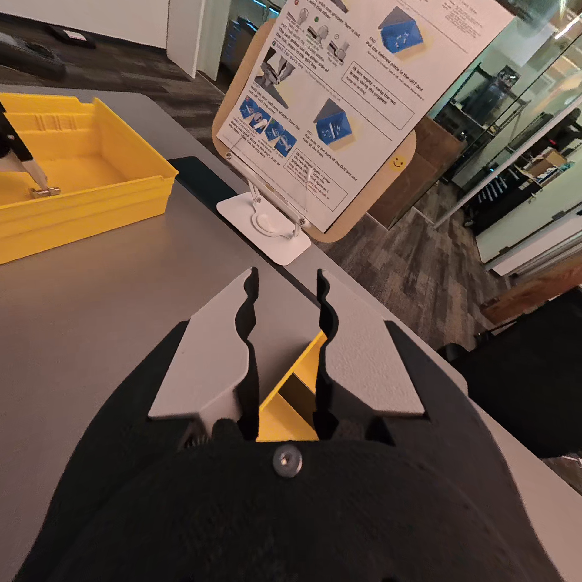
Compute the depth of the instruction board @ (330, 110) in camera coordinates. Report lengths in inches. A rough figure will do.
16 inches
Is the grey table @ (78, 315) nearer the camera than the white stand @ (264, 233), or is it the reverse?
the grey table
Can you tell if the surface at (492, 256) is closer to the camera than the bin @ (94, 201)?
nope
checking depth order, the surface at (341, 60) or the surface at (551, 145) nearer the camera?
the surface at (341, 60)
